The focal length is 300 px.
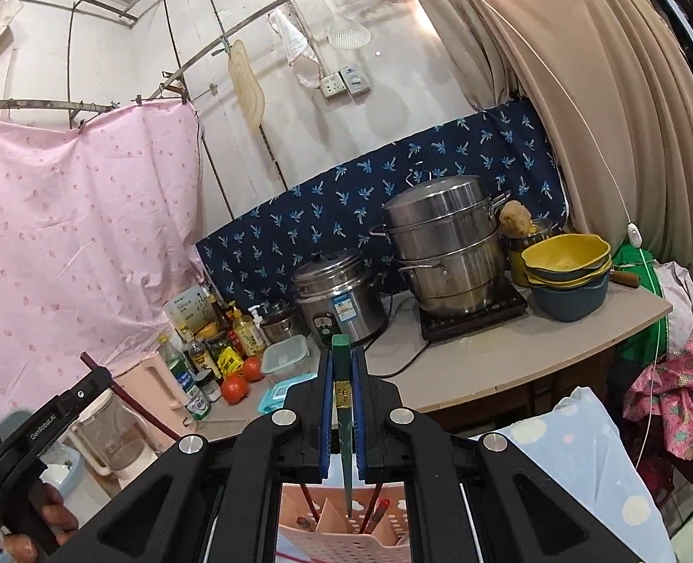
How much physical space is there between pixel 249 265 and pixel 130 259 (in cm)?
49.0

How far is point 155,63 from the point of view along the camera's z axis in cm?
102.1

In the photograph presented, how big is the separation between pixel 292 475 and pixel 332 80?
3.964 feet

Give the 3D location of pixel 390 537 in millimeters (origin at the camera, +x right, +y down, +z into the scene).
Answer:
(55, 310, 264)

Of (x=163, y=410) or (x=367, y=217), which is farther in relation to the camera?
(x=367, y=217)

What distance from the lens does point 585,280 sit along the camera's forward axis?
482 mm

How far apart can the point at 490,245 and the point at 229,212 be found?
3.452ft

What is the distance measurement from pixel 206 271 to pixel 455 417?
1129mm

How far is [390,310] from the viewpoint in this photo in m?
1.008

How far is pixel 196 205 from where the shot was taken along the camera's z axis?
117.8 centimetres

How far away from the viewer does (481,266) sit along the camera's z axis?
2.159ft

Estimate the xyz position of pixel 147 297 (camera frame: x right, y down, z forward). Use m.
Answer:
(-0.727, 0.058, 0.930)

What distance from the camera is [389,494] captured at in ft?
0.885

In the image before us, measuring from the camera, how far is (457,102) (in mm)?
949

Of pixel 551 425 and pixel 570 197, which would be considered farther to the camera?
pixel 570 197

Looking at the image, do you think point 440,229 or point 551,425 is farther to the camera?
point 440,229

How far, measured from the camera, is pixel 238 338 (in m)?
1.044
